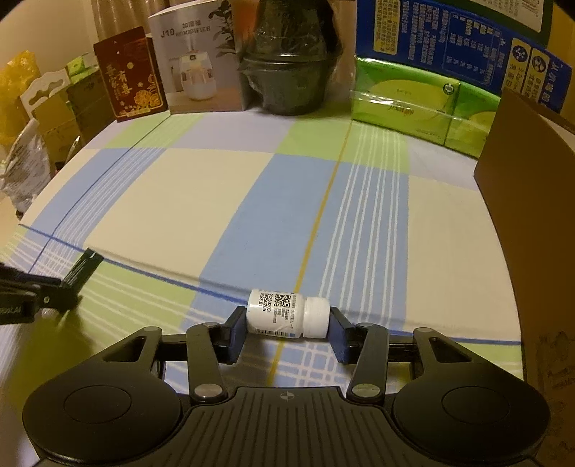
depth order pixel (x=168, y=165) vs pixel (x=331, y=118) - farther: Pixel (x=331, y=118)
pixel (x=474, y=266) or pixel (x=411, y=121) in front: Pixel (x=474, y=266)
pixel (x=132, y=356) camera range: 0.075 m
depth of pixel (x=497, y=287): 0.170 m
